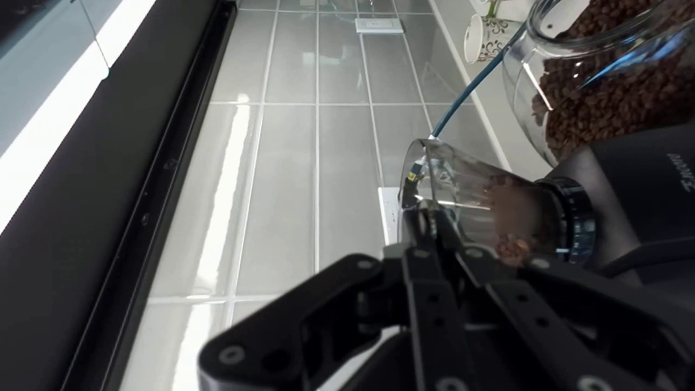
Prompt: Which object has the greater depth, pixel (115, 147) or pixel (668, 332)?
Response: That's pixel (115, 147).

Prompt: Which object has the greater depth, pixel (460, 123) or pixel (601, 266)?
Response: That's pixel (460, 123).

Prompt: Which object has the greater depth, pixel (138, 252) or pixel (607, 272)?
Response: That's pixel (138, 252).

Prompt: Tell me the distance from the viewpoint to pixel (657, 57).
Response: I'd estimate 33.1 centimetres.

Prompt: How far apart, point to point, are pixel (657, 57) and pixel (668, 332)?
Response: Around 33.4 centimetres, point to point.

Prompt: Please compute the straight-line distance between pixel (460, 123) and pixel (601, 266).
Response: About 51.5 centimetres apart.

